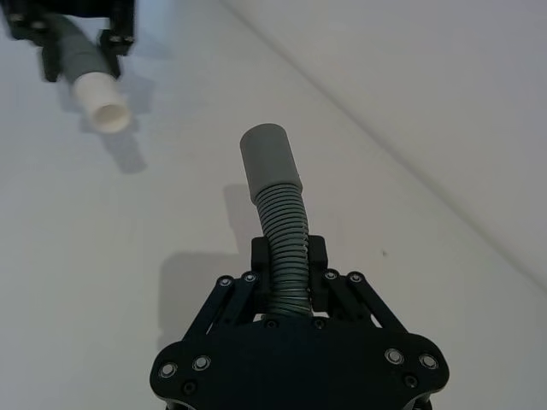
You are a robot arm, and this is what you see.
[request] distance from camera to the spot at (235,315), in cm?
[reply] 13.0 cm
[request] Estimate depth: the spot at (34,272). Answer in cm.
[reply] 20.7 cm
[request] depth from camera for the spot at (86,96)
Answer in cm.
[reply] 19.6 cm
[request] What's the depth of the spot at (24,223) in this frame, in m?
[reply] 0.226 m
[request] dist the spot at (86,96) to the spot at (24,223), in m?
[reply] 0.102 m
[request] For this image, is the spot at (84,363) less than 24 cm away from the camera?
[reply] Yes
